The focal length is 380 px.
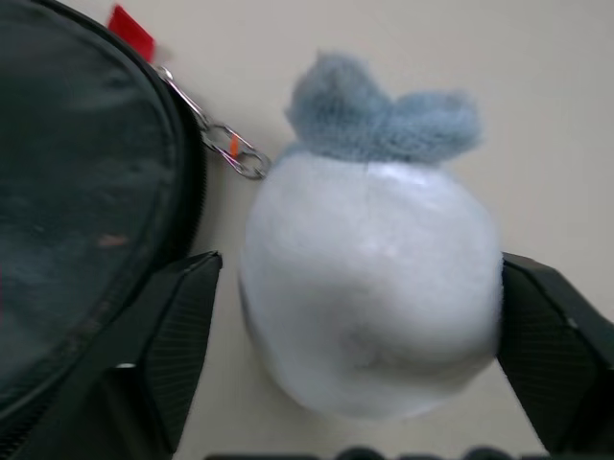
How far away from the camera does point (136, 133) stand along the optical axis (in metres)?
0.153

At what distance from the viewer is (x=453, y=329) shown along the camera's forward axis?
7.4 cm

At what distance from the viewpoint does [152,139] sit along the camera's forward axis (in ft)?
0.495

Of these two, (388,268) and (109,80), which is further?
(109,80)

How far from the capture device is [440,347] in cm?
7.5

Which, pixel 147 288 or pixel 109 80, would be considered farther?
pixel 109 80

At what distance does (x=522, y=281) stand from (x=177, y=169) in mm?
120

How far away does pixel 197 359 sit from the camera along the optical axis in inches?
3.29

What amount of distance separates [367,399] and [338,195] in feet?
0.149

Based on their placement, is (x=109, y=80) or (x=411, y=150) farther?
(x=109, y=80)

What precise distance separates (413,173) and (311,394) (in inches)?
2.18

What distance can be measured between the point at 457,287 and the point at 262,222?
0.141ft

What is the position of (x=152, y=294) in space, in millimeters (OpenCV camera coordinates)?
(-29, 13, 73)

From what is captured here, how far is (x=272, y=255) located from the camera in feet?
0.267

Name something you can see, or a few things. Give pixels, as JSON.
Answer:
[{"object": "small chain", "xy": [225, 144]}]

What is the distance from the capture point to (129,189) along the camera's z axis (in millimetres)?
142

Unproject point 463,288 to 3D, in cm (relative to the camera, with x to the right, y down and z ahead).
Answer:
(3.2, 1.2, 7.5)

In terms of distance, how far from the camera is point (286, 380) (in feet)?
0.295
